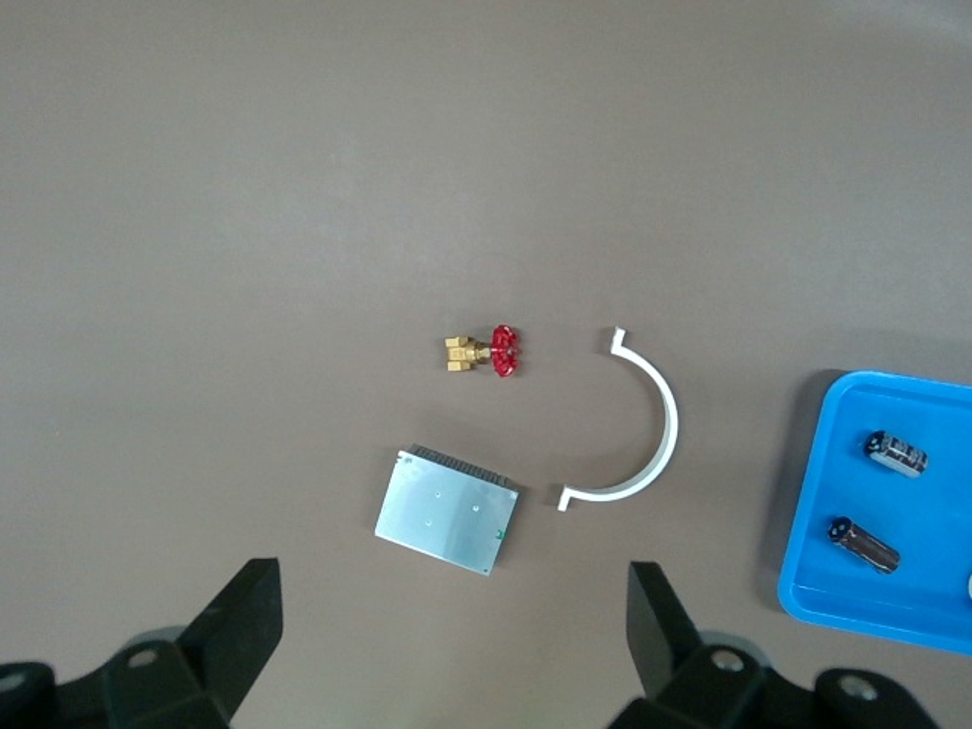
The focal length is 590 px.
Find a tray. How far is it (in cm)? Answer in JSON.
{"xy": [919, 603], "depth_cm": 60.8}
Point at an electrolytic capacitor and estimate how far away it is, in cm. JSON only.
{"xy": [845, 532], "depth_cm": 58.2}
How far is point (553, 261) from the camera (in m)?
0.604
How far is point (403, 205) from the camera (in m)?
0.612
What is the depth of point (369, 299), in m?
0.628
